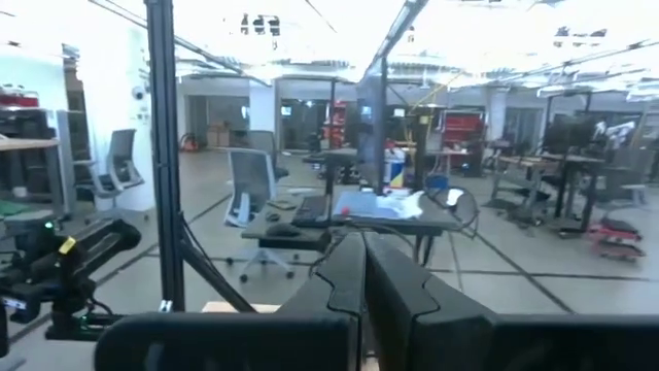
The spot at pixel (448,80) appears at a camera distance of 179.8 in.
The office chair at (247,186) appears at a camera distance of 107.6 in.
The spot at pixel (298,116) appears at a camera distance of 179.0 in.
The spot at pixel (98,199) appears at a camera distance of 153.7 in.
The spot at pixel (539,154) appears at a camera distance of 181.5 in.
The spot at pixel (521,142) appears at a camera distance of 183.1 in.
